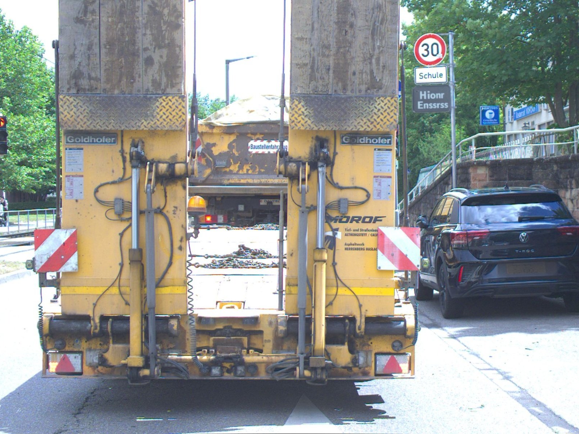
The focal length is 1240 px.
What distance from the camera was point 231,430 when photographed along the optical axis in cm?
812

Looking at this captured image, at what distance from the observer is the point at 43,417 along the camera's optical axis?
27.9 ft

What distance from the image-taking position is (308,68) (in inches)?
321

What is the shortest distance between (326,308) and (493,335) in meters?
5.61

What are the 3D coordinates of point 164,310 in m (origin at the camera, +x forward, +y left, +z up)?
(8.20, 0.83, -0.61)

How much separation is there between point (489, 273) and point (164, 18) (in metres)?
7.41

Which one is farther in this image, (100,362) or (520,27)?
(520,27)

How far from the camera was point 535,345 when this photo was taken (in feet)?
40.6

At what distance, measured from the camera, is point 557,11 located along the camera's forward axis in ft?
84.1

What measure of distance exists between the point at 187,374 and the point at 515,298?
7219 mm

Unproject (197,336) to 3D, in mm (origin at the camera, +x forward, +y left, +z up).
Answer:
(8256, 613, -788)

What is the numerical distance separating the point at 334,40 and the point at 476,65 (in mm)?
17436

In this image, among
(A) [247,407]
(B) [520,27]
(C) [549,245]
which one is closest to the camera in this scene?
(A) [247,407]

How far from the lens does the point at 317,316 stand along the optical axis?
8256mm

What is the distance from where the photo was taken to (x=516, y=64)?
25.3 meters

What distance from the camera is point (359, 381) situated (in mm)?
8427

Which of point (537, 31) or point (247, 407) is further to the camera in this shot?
point (537, 31)

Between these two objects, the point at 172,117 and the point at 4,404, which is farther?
the point at 4,404

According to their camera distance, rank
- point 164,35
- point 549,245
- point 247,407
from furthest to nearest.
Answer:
point 549,245 > point 247,407 > point 164,35

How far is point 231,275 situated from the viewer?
404 inches

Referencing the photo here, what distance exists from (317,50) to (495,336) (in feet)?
19.6

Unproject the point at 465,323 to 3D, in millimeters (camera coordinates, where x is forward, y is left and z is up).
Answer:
(14745, -2089, -1252)

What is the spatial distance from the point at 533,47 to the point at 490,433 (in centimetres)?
1809
